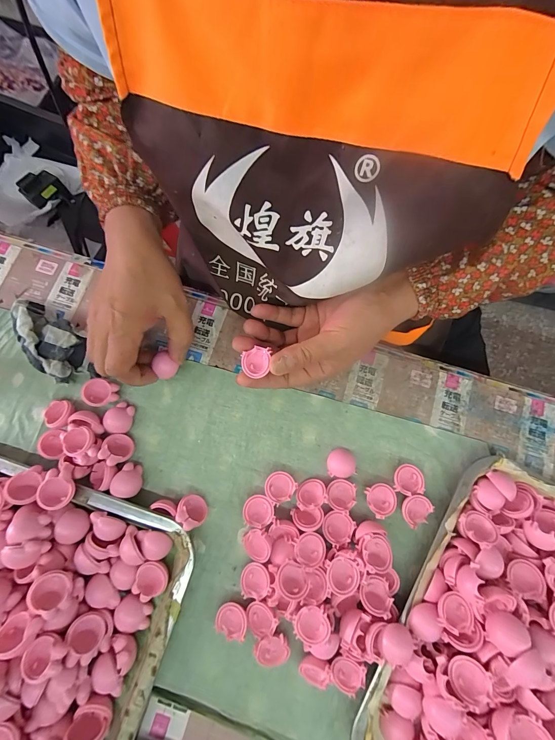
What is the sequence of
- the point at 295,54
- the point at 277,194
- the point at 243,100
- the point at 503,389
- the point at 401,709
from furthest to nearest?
the point at 503,389 > the point at 401,709 > the point at 277,194 > the point at 243,100 > the point at 295,54

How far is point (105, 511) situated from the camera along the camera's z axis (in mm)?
292

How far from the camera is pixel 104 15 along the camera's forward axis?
7.09 inches

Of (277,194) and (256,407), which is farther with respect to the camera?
(256,407)

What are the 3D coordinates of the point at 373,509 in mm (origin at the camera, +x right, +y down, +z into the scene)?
(94, 136, 306)

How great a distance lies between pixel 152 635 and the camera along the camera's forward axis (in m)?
0.272

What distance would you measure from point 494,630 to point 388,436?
17.2cm

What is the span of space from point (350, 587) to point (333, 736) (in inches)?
5.02

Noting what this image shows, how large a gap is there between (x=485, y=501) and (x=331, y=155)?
0.329 m

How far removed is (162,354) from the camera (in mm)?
323

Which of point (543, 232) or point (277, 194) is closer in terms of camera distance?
point (277, 194)

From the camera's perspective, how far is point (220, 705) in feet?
0.915

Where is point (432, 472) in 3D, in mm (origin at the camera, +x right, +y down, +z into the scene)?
(161, 107, 327)

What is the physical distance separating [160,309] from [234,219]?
0.345 ft

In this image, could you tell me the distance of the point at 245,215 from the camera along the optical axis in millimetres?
241

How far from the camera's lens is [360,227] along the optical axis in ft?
0.757

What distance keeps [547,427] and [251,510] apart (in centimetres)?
33.1

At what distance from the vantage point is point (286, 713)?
0.278m

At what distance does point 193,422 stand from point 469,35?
0.337m

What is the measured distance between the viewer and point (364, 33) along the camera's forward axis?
0.511 ft

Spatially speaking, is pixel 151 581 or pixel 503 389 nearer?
pixel 151 581

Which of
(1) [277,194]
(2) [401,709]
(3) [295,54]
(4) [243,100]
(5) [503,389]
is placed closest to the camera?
(3) [295,54]

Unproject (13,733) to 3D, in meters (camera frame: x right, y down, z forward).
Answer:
(-0.200, 0.275, 0.239)
